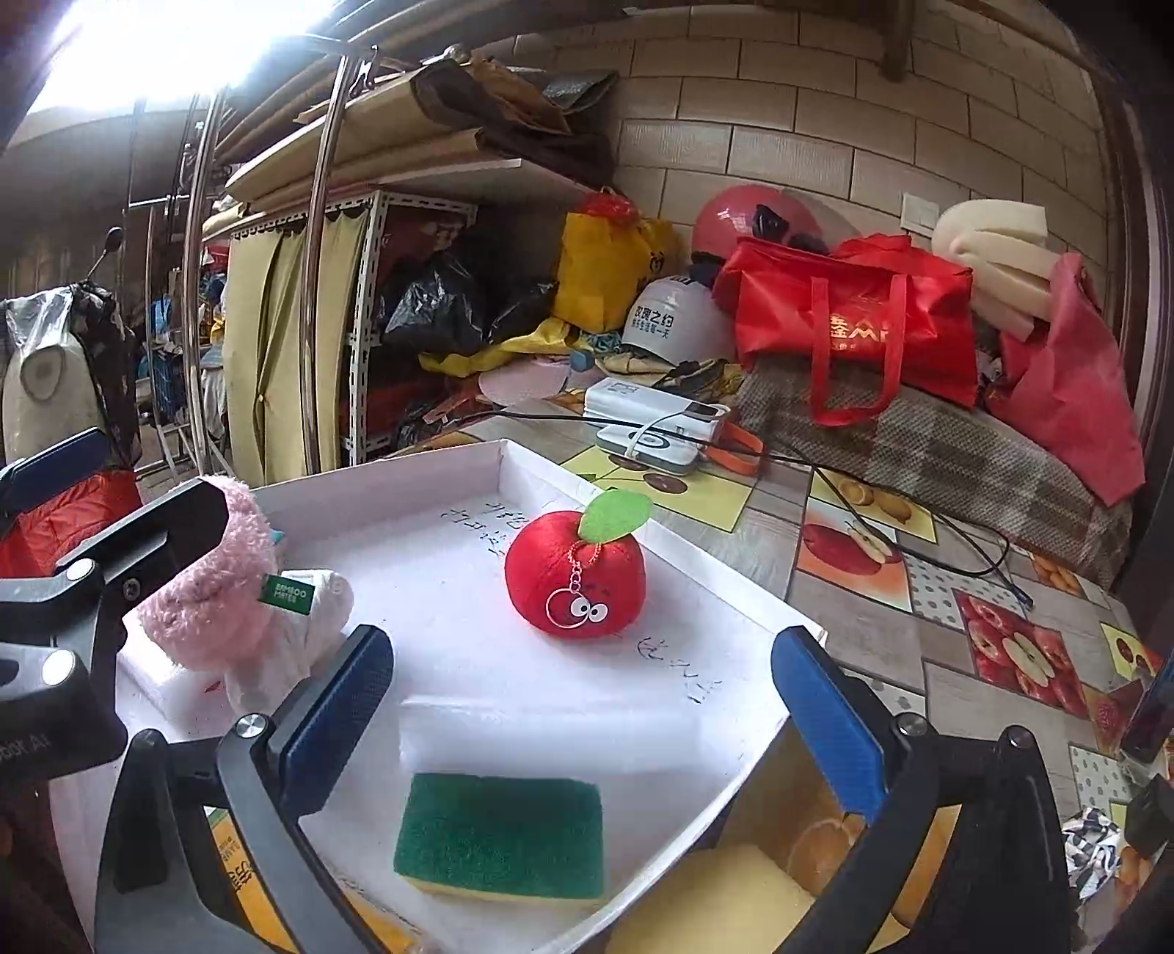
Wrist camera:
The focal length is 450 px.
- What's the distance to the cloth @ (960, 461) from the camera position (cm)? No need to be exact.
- Roughly 46cm.
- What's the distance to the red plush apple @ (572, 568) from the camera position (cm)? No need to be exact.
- Roughly 19cm.
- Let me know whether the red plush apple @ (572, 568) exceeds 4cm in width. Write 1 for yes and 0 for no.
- 1
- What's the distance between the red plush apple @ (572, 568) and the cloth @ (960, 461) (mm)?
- Roughly 592mm.
